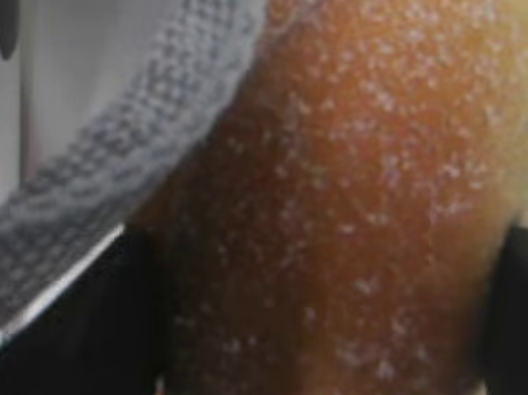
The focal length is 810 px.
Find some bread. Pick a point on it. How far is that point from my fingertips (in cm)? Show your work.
Where the fingertips would meet: pixel (322, 289), depth: about 12.1 cm
Bread: pixel (360, 164), depth: about 10.0 cm
Forward = object depth - fingertip depth = 10.0 - 12.1 = -2.1 cm
Right of the fingertips: about 0.5 cm
Down from the fingertips: about -2.0 cm
Total distance = sqrt(forward^2 + right^2 + down^2) = sqrt((-2.1)^2 + 0.5^2 + (-2.0)^2) = 2.9 cm
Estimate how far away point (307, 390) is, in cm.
10.1
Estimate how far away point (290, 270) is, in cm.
10.0
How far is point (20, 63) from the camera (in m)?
0.19
